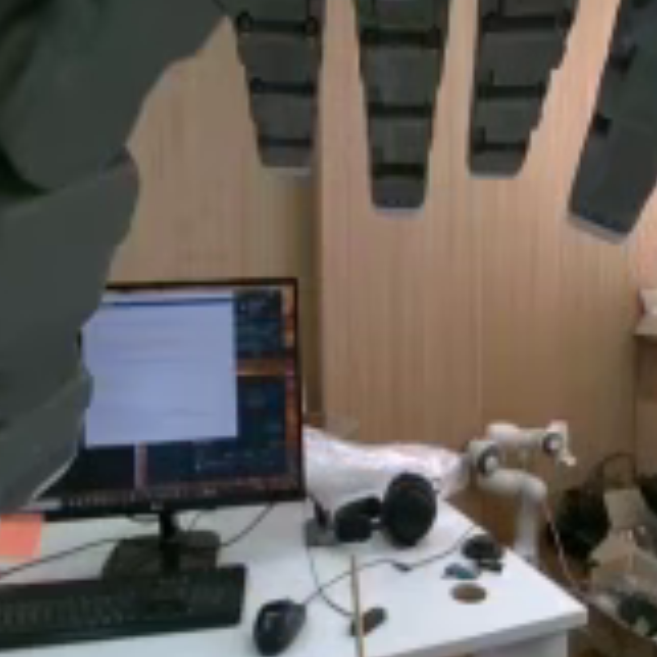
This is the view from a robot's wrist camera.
### Check whether point <630, 312> lies at a greater depth than the mouse located at <279, 626>.
yes

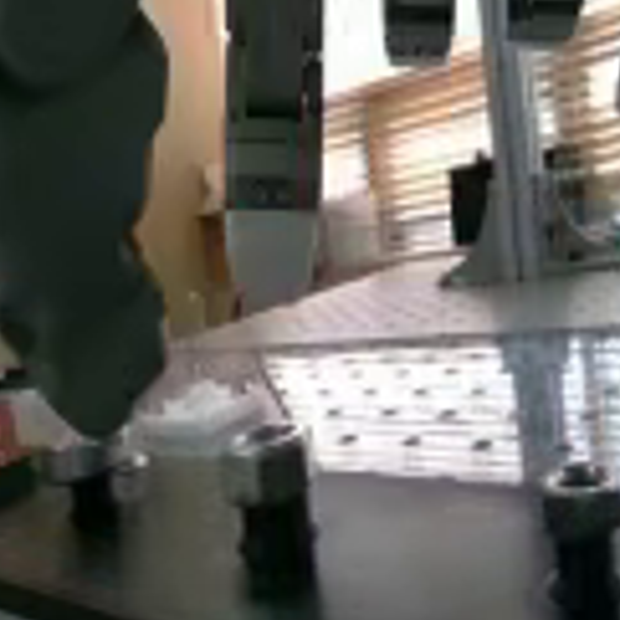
### Check whether the black plate located at <386, 607> lies at a greater depth than point <345, 263>.
no

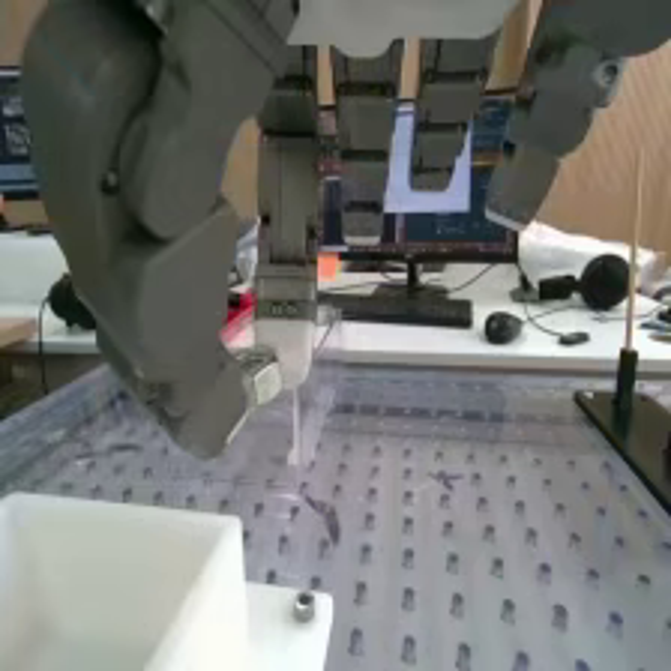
### Check whether the white container located at <127, 576> lies at a greater depth than point <549, 250>.
no

